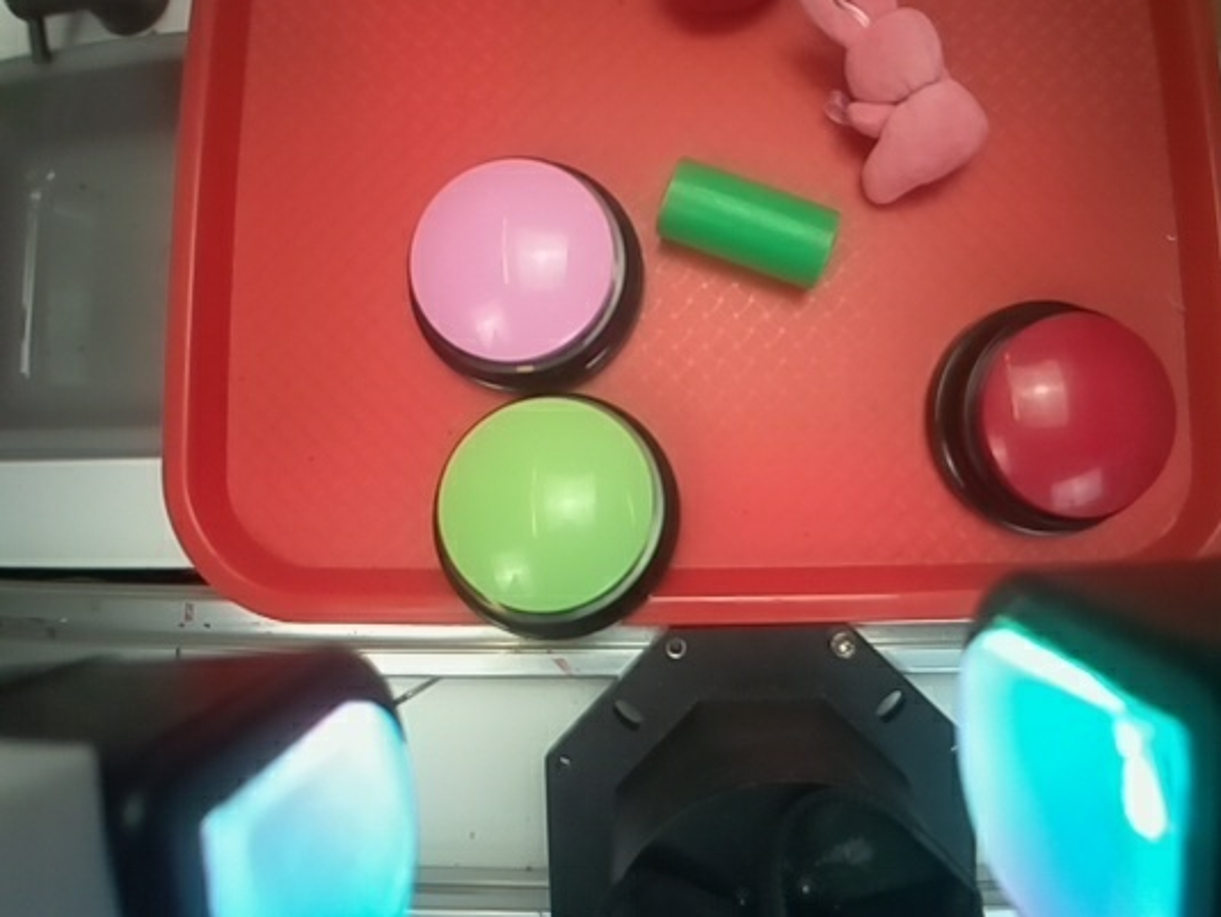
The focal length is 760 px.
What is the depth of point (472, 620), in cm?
26.7
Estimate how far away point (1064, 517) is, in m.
0.250
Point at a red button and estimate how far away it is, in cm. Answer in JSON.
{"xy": [1071, 412], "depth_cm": 24.3}
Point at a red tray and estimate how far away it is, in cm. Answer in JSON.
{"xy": [298, 67], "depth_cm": 28.8}
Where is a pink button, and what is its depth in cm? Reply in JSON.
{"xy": [524, 261], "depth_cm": 25.2}
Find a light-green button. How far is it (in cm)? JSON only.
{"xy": [552, 501], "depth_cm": 24.4}
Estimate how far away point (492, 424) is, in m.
0.249
